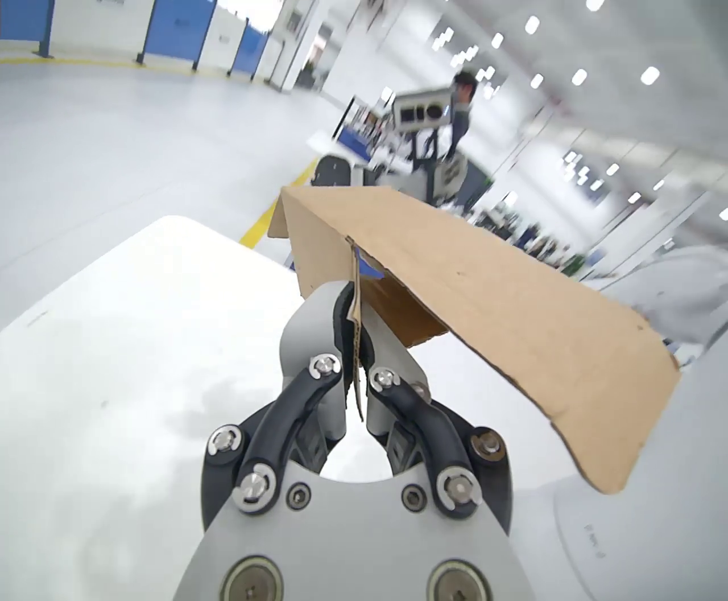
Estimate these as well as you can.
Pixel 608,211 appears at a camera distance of 581.5 cm.
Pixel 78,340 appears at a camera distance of 32.3 cm.
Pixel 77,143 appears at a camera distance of 155.8 cm.
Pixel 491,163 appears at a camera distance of 645.1 cm.
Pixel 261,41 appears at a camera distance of 453.5 cm.
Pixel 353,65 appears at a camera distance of 603.8 cm.
